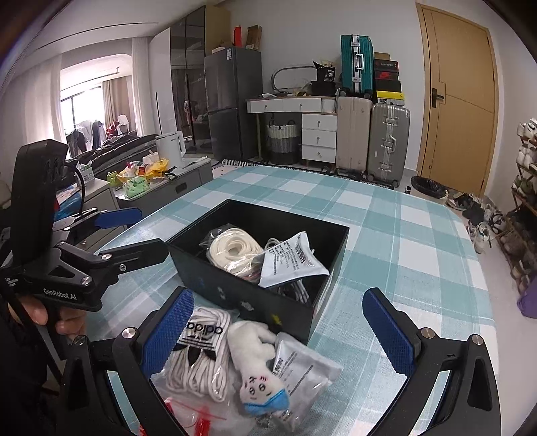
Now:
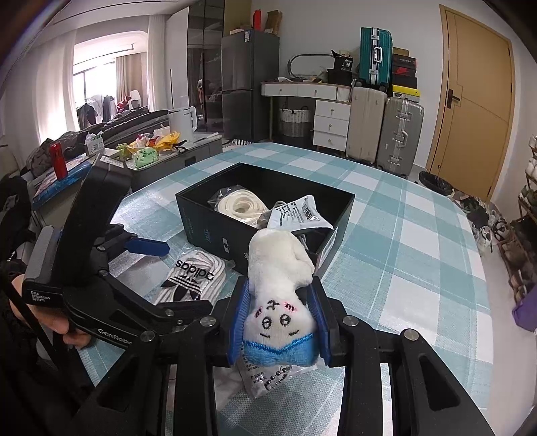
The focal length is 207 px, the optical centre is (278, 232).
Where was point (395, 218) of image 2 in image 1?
[391, 238]
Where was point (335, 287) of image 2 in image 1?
[335, 323]
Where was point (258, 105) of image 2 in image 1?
[245, 123]
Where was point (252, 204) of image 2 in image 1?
[245, 244]
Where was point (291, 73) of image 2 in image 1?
[275, 88]
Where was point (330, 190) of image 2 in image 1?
[322, 223]
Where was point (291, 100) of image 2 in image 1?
[277, 116]
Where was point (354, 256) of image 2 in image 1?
[352, 287]
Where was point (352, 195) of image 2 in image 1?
[347, 229]
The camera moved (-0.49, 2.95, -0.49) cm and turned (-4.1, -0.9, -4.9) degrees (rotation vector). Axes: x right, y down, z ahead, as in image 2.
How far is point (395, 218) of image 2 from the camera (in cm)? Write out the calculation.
Same point in image 1: (391, 238)
Lens distortion: too large to triangulate
Depth ≈ 32.6 cm
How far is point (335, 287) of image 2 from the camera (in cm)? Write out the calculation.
Same point in image 1: (335, 323)
Lens distortion: too large to triangulate
Depth ≈ 21.4 cm
